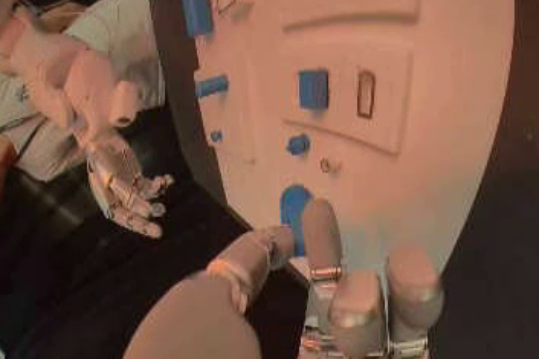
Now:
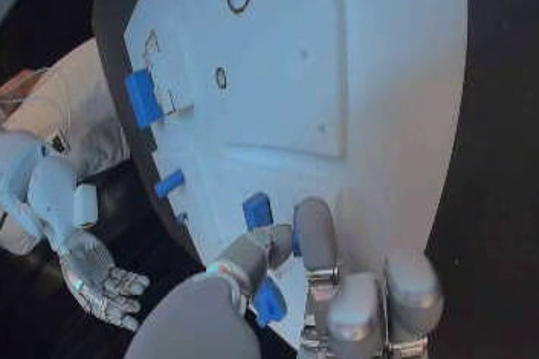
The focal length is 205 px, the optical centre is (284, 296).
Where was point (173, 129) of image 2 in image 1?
[223, 34]
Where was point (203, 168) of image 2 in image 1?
[252, 69]
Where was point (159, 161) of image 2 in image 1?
[200, 79]
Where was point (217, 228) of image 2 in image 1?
[255, 141]
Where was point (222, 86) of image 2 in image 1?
out of view
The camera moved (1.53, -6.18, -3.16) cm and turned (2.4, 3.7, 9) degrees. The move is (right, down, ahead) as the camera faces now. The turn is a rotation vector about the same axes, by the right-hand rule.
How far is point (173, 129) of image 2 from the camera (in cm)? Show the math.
Same point in image 1: (223, 34)
Lens distortion: too large to triangulate
Depth: about 19.9 cm
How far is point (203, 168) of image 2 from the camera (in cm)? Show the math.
Same point in image 1: (252, 69)
Lens distortion: too large to triangulate
Depth: about 19.7 cm
